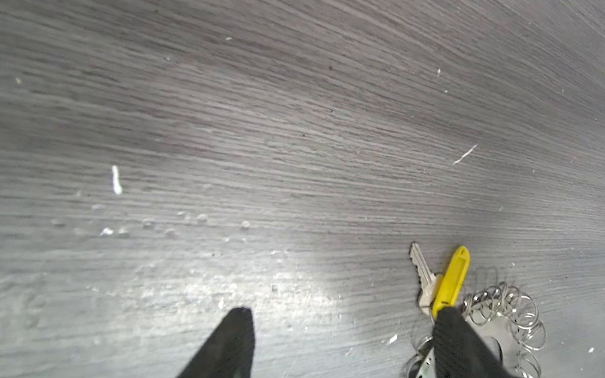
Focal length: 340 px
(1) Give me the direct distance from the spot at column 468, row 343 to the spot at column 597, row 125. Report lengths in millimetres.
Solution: 311 millimetres
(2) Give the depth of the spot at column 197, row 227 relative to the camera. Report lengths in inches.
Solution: 5.9 inches
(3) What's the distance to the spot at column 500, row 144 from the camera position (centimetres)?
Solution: 22.2 centimetres
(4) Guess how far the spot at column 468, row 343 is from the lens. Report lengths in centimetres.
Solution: 8.0 centimetres
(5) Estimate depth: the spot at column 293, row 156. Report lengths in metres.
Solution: 0.160 metres
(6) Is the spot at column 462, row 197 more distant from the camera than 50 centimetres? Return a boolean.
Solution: false
